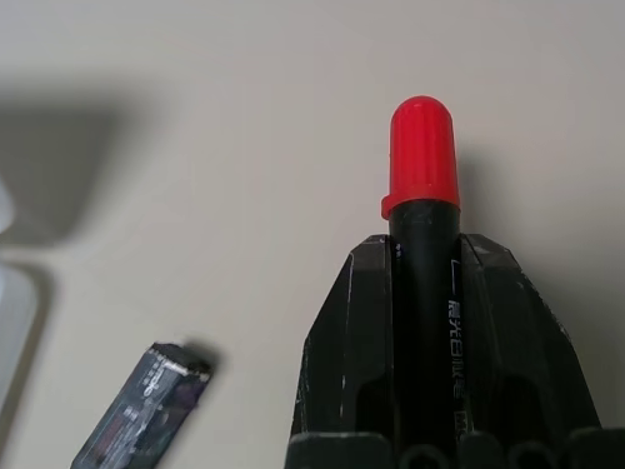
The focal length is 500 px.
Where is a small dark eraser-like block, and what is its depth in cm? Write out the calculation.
Pixel: (159, 395)
Edge pixels: (113, 403), (170, 441)
Size in pixels = √((170 - 113)² + (441 - 403)²) = 69 px
Actual size ≈ 2.0 cm
Depth = focal length × actual size / size in pixels = 500 × 2.0 / 69 = 14.5 cm
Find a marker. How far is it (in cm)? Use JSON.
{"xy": [423, 201], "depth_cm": 11.7}
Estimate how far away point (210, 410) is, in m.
0.15
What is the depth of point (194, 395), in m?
0.15
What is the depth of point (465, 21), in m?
0.20
